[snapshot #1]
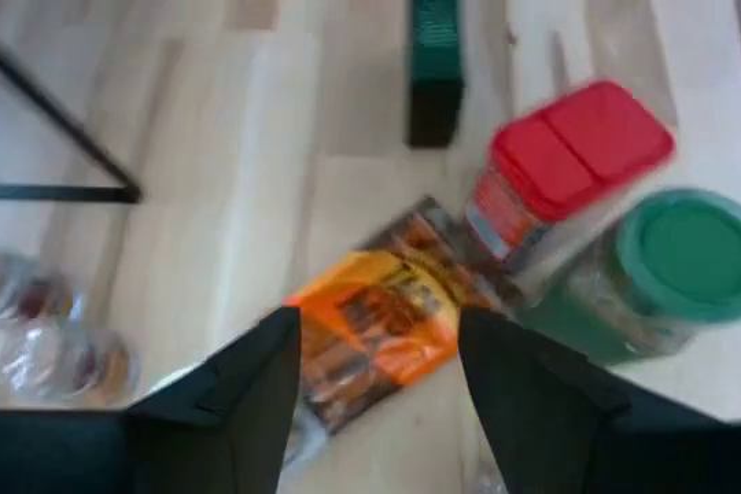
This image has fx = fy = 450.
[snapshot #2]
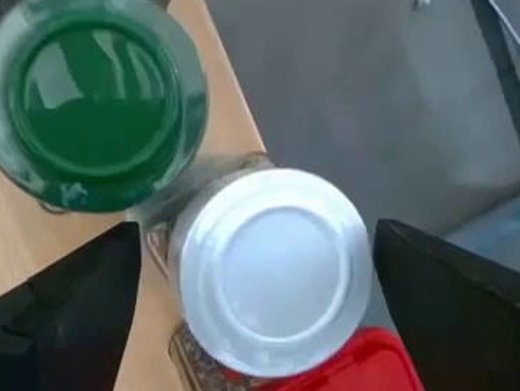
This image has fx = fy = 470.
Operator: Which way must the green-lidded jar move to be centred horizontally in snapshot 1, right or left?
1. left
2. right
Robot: 1
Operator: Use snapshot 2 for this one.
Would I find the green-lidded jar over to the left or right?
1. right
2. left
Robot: 2
